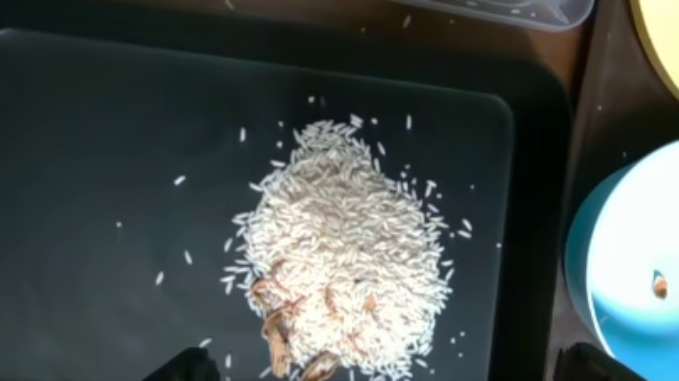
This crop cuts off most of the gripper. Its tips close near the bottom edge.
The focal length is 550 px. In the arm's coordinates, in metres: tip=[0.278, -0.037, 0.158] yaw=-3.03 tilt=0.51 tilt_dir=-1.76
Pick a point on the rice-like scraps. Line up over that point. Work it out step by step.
Rice-like scraps: pixel (344, 258)
Where the gripper would land: (323, 264)
Offset right in the picture ≈ 0.010 m
Offset up in the picture ≈ 0.002 m
Picture right, in the arm's axes = (cos(yaw), sin(yaw)) = (cos(-3.03), sin(-3.03)) = (-0.994, -0.111)
Picture up, in the arm's axes = (-sin(yaw), cos(yaw)) = (0.111, -0.994)
Move = offset right * picture right + offset up * picture up = 0.010 * (-0.994, -0.111) + 0.002 * (0.111, -0.994) = (-0.010, -0.003) m
New position = tip + move = (0.278, -0.037) + (-0.010, -0.003) = (0.268, -0.040) m
Length of the move = sqrt((-0.010)^2 + (-0.003)^2) = 0.010 m
Lined up to begin with (within 0.02 m)? 0.010 < 0.02, so yes
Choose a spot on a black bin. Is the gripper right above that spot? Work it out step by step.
Black bin: pixel (59, 182)
Where the gripper would land: (323, 264)
Offset right in the picture ≈ -0.117 m
Offset up in the picture ≈ 0.034 m
Picture right, in the arm's axes = (cos(yaw), sin(yaw)) = (cos(-3.03), sin(-3.03)) = (-0.994, -0.111)
Picture up, in the arm's axes = (-sin(yaw), cos(yaw)) = (0.111, -0.994)
Move = offset right * picture right + offset up * picture up = -0.117 * (-0.994, -0.111) + 0.034 * (0.111, -0.994) = (0.120, -0.021) m
New position = tip + move = (0.278, -0.037) + (0.120, -0.021) = (0.398, -0.058) m
Length of the move = sqrt(0.120^2 + (-0.021)^2) = 0.122 m
Lined up (within 0.02 m)? 0.122 >= 0.02, so no
